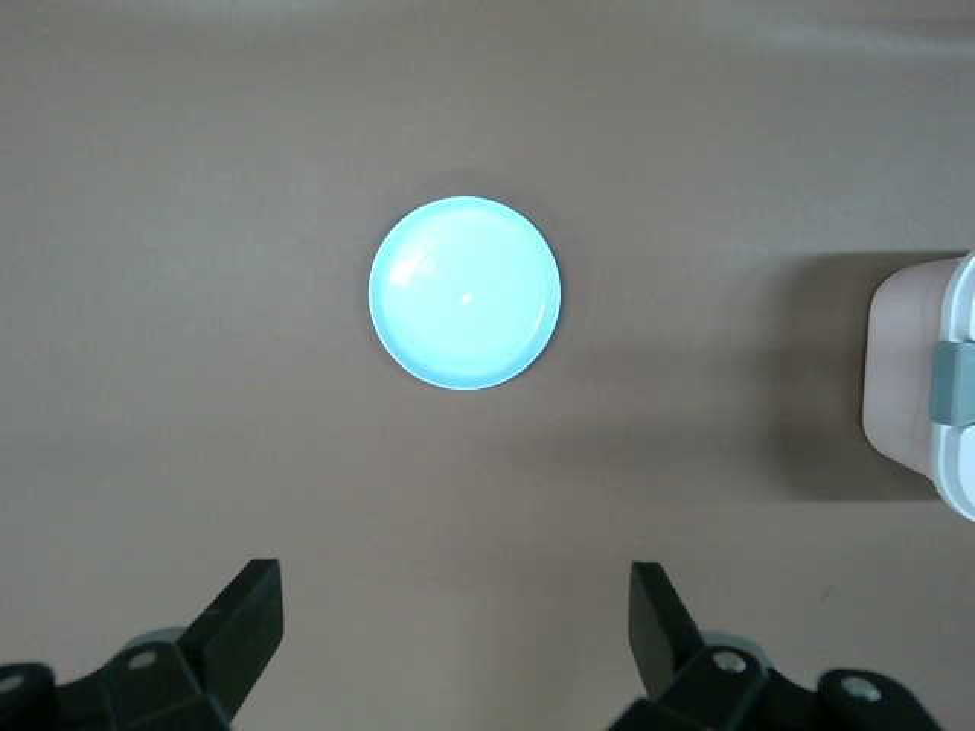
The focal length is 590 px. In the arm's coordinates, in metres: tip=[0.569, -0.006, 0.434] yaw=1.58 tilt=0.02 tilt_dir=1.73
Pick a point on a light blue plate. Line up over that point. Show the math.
Light blue plate: at (465, 290)
Where the gripper would land: (476, 396)
Error right in the picture ≈ -0.009 m
Error up in the picture ≈ 0.107 m
Picture right, in the arm's axes = (cos(yaw), sin(yaw)) = (cos(1.58), sin(1.58)) = (-0.009, 1.000)
Picture up, in the arm's axes = (-sin(yaw), cos(yaw)) = (-1.000, -0.009)
Move = error right · picture right + error up · picture up = -0.009 · (-0.009, 1.000) + 0.107 · (-1.000, -0.009) = (-0.107, -0.010) m
Goal = tip + move = (0.569, -0.006) + (-0.107, -0.010) = (0.462, -0.016) m
Length of the move = √((-0.107)² + (-0.010)²) = 0.107 m
Lined up before the move (within 0.02 m)? 0.107 ≥ 0.02, so no
